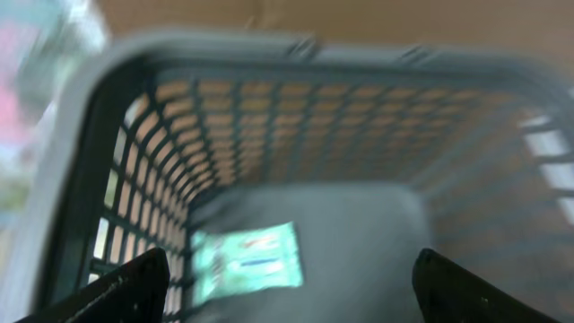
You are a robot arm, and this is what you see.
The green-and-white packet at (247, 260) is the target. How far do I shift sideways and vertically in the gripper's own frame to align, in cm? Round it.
6 centimetres left, then 22 centimetres down

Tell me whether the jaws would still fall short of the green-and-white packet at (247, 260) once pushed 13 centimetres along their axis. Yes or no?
Yes

